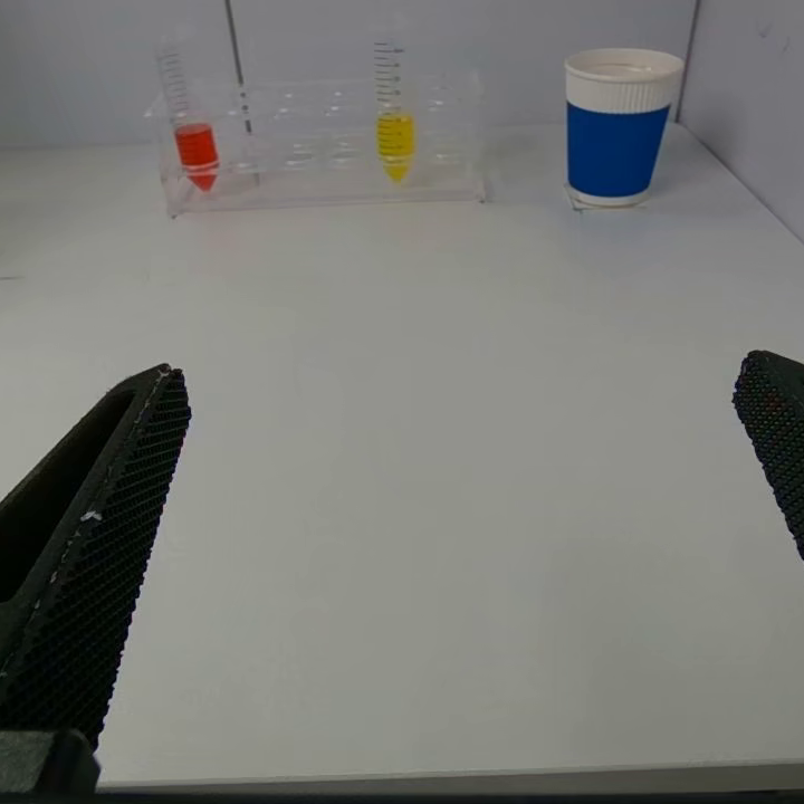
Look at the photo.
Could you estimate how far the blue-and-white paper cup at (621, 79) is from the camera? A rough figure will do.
Looking through the camera, the blue-and-white paper cup at (621, 79) is about 46 centimetres away.
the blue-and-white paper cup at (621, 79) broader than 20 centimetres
No
